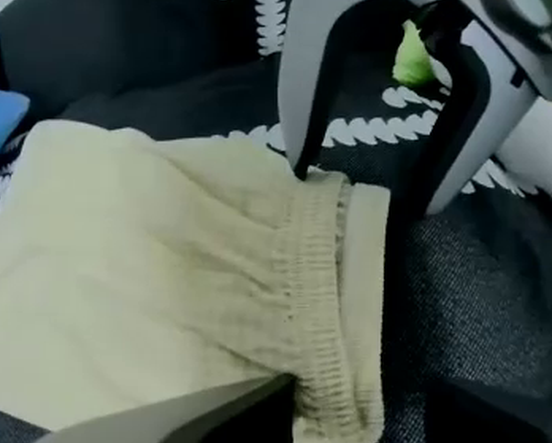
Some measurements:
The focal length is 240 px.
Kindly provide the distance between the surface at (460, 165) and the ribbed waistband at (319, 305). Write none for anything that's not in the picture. Approx. 9.1 cm.
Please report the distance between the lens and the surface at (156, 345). Approx. 10.7 cm.
